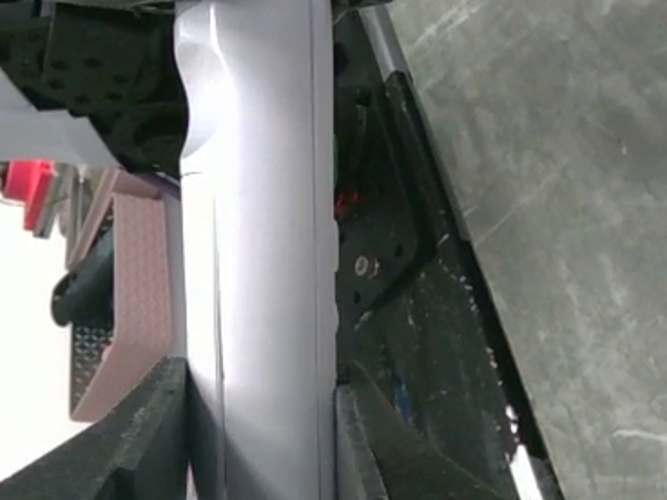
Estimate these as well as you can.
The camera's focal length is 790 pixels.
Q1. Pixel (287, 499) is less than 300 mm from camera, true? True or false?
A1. true

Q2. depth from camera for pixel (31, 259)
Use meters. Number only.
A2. 2.859

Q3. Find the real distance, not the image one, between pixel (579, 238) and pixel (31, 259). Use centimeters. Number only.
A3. 283.6

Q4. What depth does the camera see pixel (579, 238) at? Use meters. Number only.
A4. 0.295

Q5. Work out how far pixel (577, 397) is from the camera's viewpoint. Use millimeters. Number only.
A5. 282

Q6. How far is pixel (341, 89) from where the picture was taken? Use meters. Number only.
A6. 0.436

